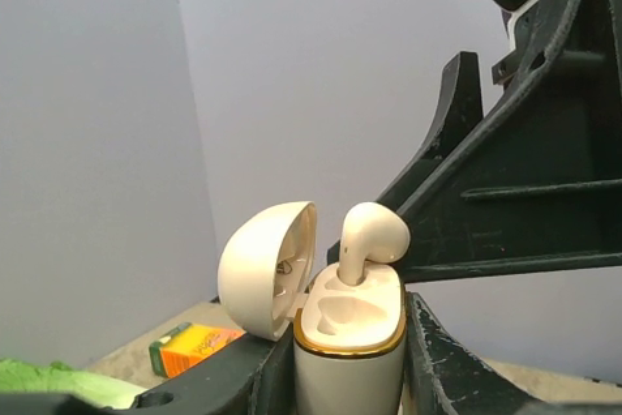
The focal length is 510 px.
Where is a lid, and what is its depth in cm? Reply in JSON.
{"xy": [265, 266], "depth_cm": 10.6}
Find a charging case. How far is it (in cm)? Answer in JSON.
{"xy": [348, 329], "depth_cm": 11.3}
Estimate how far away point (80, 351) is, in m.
0.714
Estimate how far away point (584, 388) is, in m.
0.640
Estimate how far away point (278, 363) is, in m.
0.095
